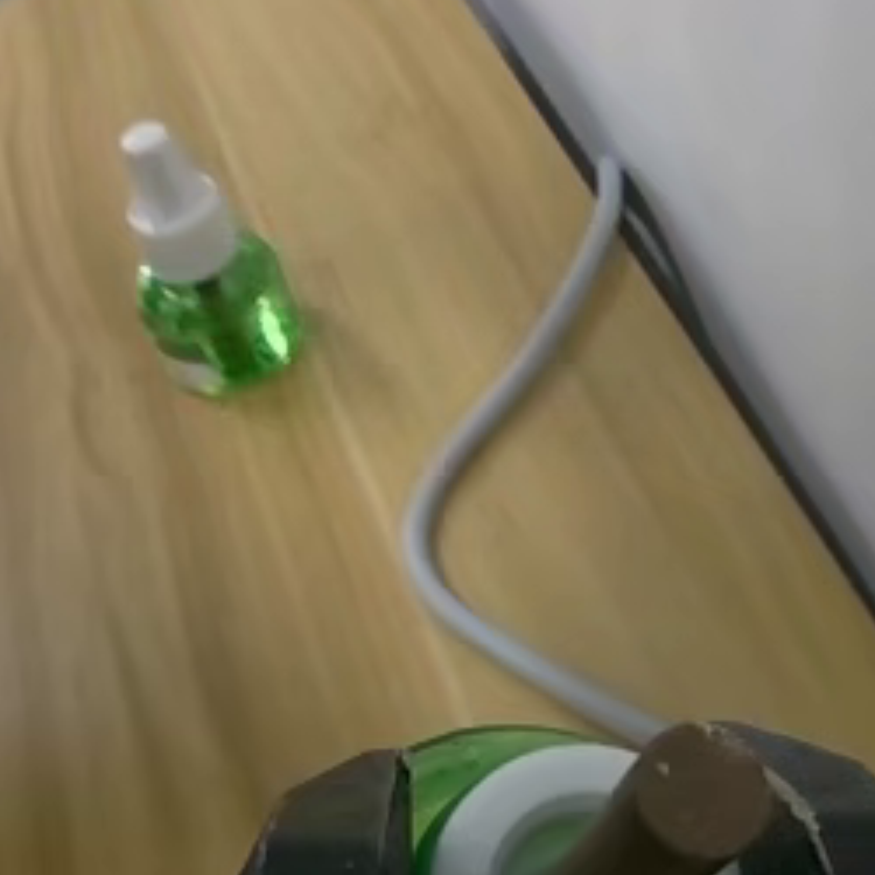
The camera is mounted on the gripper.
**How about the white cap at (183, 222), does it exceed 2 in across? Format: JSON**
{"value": false}

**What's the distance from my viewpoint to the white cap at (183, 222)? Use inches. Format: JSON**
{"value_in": 14.4}

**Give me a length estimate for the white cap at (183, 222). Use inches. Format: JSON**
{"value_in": 1.7}

